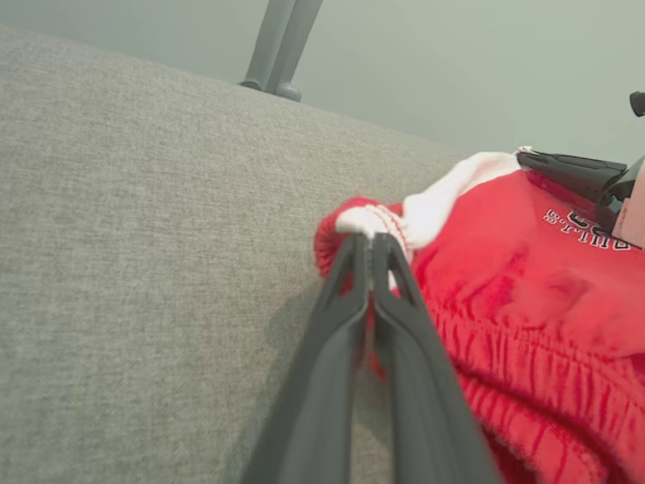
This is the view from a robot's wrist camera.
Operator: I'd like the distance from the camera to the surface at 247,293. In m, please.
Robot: 0.141 meters.
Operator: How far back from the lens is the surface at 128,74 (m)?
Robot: 0.211 meters.
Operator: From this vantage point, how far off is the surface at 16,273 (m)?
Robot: 0.116 meters.
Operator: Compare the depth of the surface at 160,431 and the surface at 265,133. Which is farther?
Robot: The surface at 265,133.
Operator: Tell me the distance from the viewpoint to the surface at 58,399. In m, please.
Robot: 0.100 meters.
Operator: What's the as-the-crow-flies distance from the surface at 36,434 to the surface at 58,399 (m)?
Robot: 0.008 meters.
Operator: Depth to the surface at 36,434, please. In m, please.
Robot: 0.094 meters.
